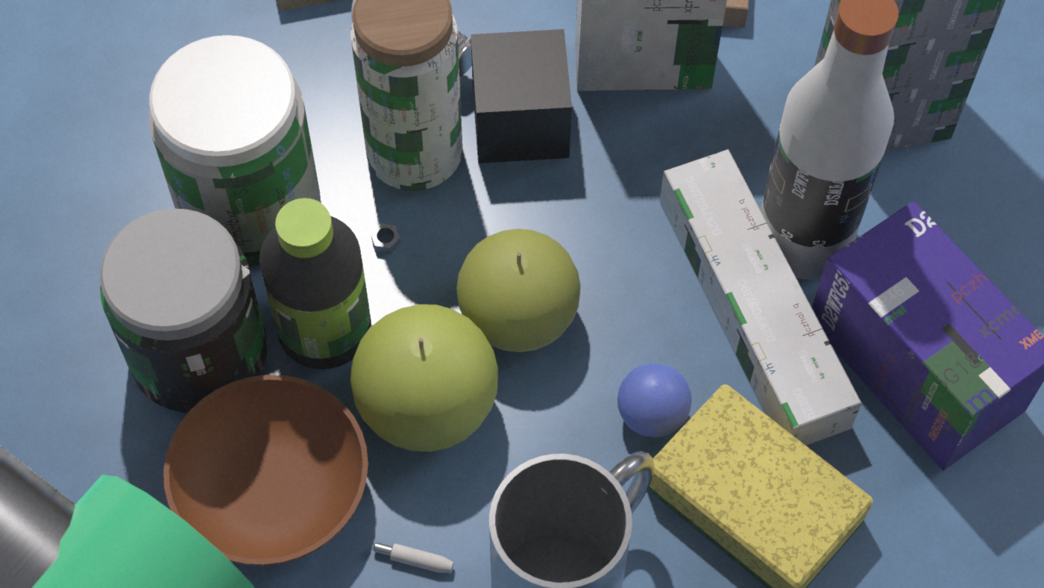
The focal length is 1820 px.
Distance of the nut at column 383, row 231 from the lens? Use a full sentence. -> The z-distance from the camera to the nut at column 383, row 231 is 112.3 cm.
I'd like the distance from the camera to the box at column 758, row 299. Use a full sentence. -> The camera is separated from the box at column 758, row 299 by 106.5 cm.
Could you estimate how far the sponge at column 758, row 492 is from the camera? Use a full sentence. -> The camera is separated from the sponge at column 758, row 492 by 101.4 cm.
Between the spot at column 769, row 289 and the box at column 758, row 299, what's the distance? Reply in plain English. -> Straight-line distance, the spot at column 769, row 289 to the box at column 758, row 299: 0.9 cm.
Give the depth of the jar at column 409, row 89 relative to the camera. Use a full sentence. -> The jar at column 409, row 89 sits 103.7 cm from the camera.
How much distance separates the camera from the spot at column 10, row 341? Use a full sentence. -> The depth of the spot at column 10, row 341 is 109.1 cm.
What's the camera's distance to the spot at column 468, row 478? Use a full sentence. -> The estimated depth of the spot at column 468, row 478 from the camera is 105.2 cm.
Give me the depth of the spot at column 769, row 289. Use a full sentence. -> The camera is separated from the spot at column 769, row 289 by 106.8 cm.
